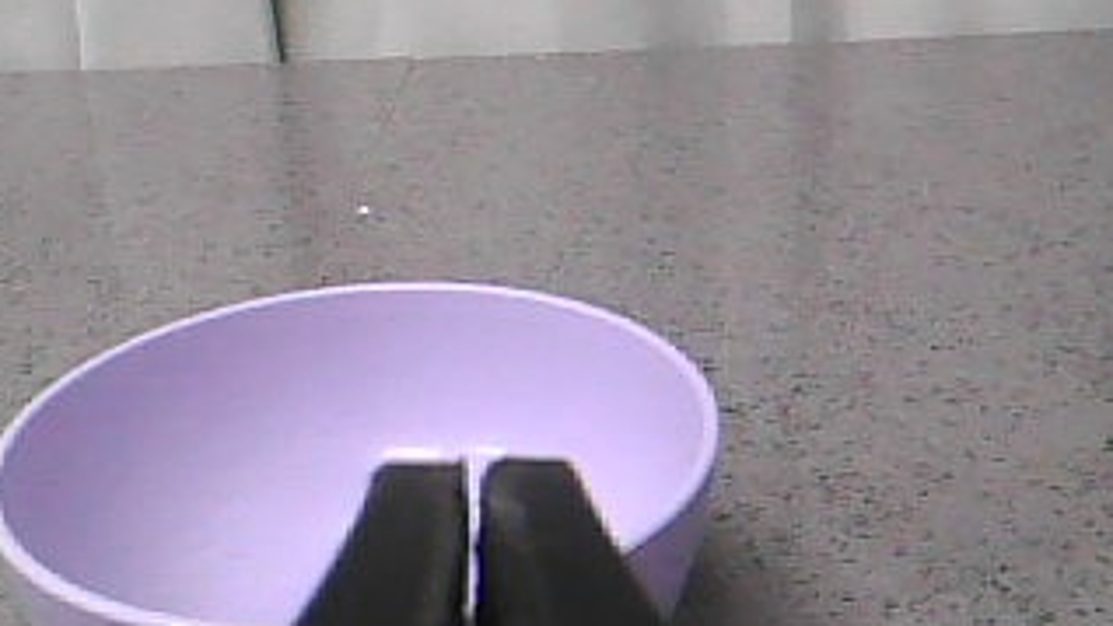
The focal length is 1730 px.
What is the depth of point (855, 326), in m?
0.48
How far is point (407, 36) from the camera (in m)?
0.80
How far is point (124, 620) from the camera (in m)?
0.26
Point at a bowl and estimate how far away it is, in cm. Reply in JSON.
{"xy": [173, 498], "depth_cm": 35.3}
